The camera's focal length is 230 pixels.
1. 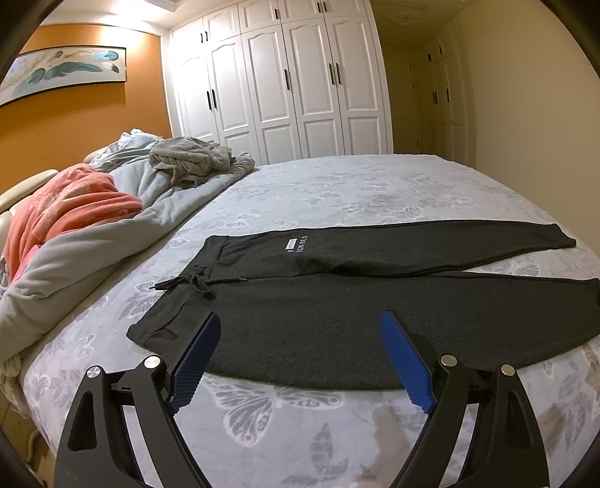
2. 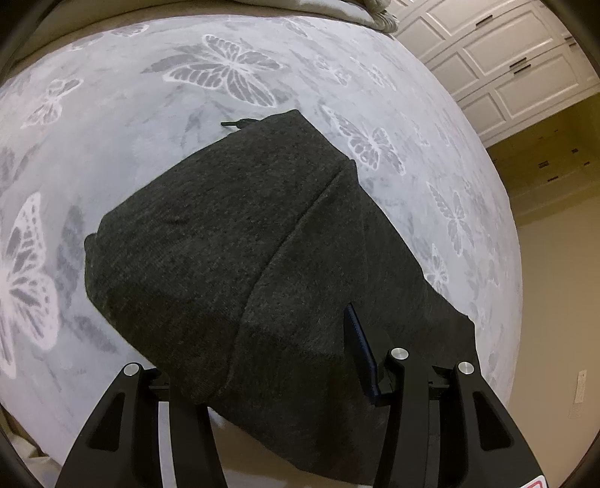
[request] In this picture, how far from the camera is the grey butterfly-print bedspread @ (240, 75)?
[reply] 16.6 centimeters
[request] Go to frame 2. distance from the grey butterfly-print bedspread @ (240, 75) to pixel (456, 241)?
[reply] 34.8 centimeters
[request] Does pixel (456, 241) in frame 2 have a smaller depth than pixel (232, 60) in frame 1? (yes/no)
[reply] Yes
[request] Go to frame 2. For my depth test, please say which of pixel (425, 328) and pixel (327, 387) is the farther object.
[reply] Pixel (425, 328)
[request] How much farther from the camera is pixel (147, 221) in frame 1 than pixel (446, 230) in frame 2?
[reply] 27.6 centimeters
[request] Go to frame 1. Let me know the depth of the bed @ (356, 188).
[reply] 73.5 centimeters
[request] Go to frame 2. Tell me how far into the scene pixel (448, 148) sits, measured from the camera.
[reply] 42.0 centimeters
